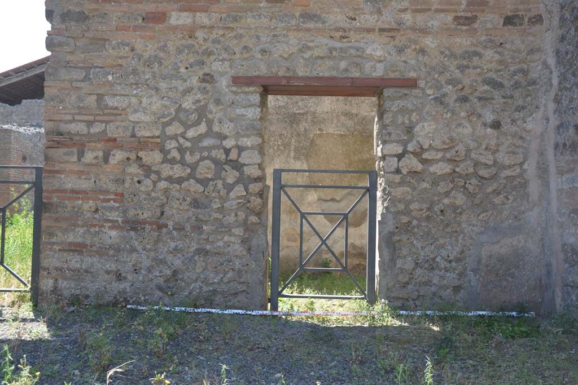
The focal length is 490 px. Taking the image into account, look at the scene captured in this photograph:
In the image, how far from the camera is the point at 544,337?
13.4ft

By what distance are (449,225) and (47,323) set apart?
3853mm

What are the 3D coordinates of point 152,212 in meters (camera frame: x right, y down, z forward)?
(-1.35, 0.20, 4.78)

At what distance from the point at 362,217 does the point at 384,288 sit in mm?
3304

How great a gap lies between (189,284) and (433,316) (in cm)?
236

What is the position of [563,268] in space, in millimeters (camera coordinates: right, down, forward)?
(2549, 707, 4508)

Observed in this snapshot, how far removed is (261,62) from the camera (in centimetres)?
479

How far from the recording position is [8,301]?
16.2 feet

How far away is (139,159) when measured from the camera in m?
4.82

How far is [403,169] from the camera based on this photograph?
475cm

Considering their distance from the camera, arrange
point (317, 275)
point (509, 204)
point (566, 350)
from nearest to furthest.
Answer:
1. point (566, 350)
2. point (509, 204)
3. point (317, 275)

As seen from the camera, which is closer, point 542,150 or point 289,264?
point 542,150

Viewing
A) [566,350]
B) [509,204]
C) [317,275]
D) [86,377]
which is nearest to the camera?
[86,377]

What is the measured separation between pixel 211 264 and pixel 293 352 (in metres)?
1.34

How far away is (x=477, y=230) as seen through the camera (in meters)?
4.73

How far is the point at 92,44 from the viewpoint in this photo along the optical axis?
4.83 m

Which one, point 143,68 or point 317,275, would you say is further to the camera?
point 317,275

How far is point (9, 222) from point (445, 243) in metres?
7.18

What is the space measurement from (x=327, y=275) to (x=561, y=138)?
13.2 feet

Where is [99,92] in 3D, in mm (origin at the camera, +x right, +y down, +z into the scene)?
(-1886, -992, 4820)

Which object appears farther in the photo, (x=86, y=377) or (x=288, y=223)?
(x=288, y=223)

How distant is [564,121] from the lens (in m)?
4.53

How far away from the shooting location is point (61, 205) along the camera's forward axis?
15.8 feet
